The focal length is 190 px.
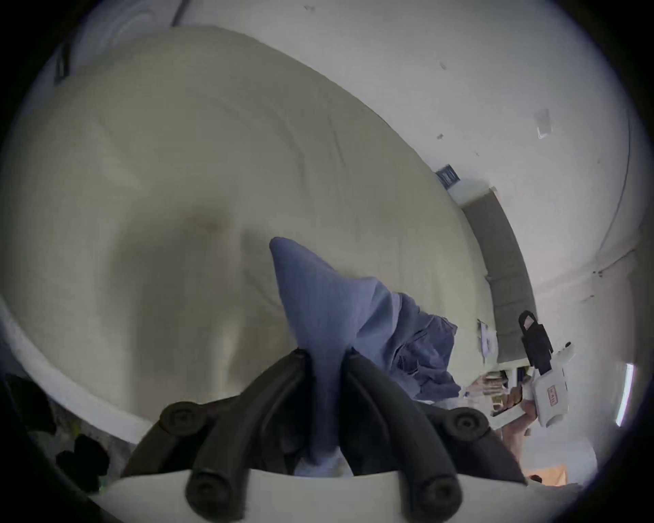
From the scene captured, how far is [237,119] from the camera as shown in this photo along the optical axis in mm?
230

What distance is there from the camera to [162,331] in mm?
115

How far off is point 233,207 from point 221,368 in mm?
162

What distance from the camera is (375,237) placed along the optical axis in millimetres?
329

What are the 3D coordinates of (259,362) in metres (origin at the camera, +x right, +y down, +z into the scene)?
(-0.063, 0.093, 0.156)

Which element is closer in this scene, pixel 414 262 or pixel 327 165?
pixel 327 165

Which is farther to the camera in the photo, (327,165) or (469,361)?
(469,361)

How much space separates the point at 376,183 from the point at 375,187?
0.060 ft

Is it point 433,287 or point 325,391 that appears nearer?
point 325,391

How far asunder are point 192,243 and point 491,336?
1.18 m

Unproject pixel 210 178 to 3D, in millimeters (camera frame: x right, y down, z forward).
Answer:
(-135, -97, 183)

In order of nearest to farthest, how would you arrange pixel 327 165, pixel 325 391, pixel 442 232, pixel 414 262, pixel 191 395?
pixel 325 391 → pixel 191 395 → pixel 327 165 → pixel 414 262 → pixel 442 232

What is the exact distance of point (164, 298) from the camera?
127mm

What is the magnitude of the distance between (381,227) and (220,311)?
11.99 inches

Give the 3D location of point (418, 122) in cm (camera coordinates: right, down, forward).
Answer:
(53.5, -81.9, 85.6)

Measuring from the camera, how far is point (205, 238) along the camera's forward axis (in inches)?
6.45

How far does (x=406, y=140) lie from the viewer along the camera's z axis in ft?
3.23

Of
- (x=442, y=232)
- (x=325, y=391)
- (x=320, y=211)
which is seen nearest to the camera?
(x=325, y=391)

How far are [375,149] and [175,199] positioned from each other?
0.54 meters

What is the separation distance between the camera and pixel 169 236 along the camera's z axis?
0.471ft

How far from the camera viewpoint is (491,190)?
3.140 ft

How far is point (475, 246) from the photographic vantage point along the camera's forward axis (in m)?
0.92

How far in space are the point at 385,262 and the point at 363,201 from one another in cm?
12.0
